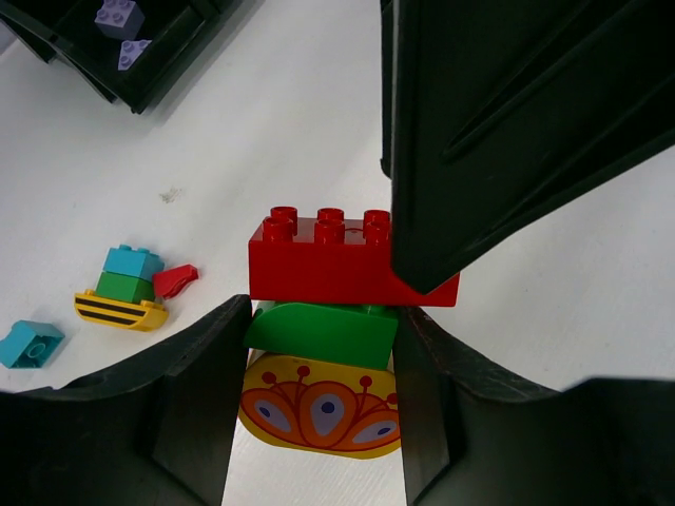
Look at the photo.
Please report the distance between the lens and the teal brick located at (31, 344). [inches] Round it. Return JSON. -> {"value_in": 12}
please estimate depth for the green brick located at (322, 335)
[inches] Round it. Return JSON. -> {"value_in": 5}
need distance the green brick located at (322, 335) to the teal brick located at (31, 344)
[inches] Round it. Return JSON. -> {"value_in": 12}
